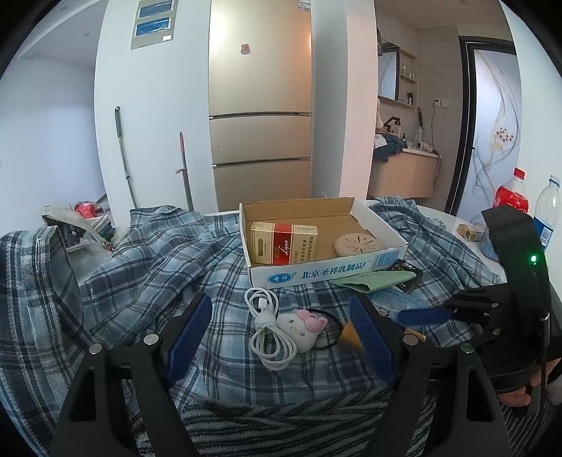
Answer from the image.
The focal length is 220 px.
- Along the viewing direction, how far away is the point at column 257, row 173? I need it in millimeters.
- 1079 mm
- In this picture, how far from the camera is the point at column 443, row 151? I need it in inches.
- 58.7 in
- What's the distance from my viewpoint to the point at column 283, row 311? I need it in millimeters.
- 239 mm
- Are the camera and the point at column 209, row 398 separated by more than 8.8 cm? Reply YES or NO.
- YES
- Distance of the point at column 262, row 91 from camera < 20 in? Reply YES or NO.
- NO
